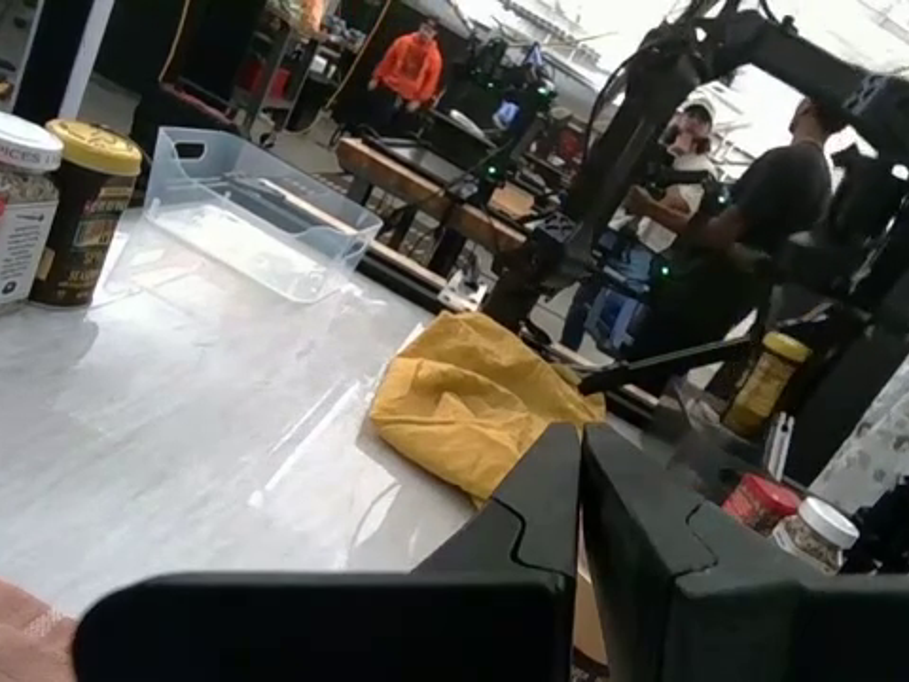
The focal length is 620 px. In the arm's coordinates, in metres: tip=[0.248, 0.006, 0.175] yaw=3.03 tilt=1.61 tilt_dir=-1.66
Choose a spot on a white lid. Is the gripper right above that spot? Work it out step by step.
White lid: at (819, 514)
Going straight down, the gripper lands: below the image
Gap right in the image ~ 0.288 m
Gap up in the image ~ 0.312 m
Image right, in the arm's axes = (cos(yaw), sin(yaw)) = (cos(3.03), sin(3.03)) = (-0.994, 0.111)
Image up, in the arm's axes = (-sin(yaw), cos(yaw)) = (-0.111, -0.994)
Move = gap right * image right + gap up * image up = 0.288 * (-0.994, 0.111) + 0.312 * (-0.111, -0.994) = (-0.321, -0.278) m
Target = tip + move = (0.248, 0.006) + (-0.321, -0.278) = (-0.073, -0.272) m
Distance to move = sqrt((-0.321)**2 + (-0.278)**2) = 0.425 m
Lined up (within 0.02 m)? 0.425 >= 0.02, so no
